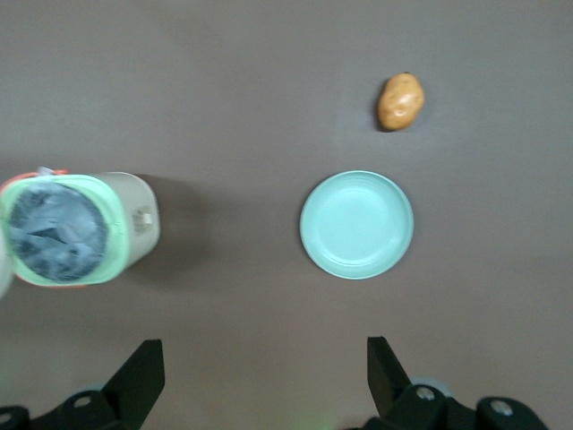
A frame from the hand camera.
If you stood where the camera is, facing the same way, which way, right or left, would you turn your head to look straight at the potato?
right
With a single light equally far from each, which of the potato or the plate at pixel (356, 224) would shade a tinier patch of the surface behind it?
the potato
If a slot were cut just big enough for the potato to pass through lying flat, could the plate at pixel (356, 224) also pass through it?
no
